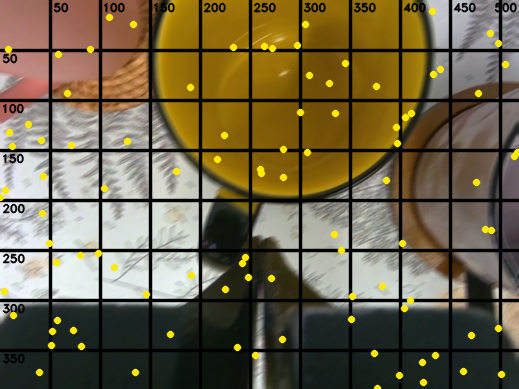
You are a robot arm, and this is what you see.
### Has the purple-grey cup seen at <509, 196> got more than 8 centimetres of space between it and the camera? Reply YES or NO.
YES

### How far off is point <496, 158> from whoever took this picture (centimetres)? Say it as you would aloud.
Eleven centimetres

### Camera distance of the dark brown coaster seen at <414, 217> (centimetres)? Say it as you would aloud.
Nineteen centimetres

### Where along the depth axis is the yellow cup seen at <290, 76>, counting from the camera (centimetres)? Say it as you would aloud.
Nineteen centimetres

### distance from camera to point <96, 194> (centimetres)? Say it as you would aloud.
Twenty-two centimetres

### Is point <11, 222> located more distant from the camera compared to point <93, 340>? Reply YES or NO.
YES

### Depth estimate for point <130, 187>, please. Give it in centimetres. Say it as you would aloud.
Twenty-two centimetres

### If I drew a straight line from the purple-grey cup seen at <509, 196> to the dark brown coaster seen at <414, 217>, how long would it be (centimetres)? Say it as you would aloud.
Five centimetres

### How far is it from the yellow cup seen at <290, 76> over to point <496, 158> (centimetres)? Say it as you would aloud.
Eleven centimetres

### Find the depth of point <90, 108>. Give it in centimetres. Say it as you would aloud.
Twenty-one centimetres

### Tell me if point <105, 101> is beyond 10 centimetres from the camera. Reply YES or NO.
YES

